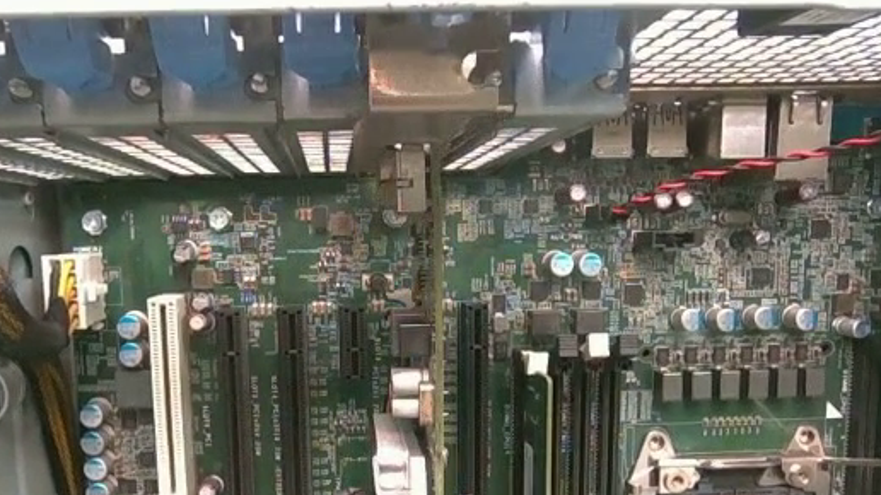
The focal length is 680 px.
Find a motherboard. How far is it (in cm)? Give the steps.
Location: (649, 359)
Opposite edges: (77, 379), (849, 400)
Apparent size = √((849 - 77)² + (400 - 379)²) = 772 px
Actual size ≈ 27.5 cm
Distance from the camera = focal length · actual size / apparent size = 680 · 27.5 / 772 = 24.2 cm
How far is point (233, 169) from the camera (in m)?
0.201
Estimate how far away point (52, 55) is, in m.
0.103
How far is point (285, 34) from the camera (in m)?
0.104
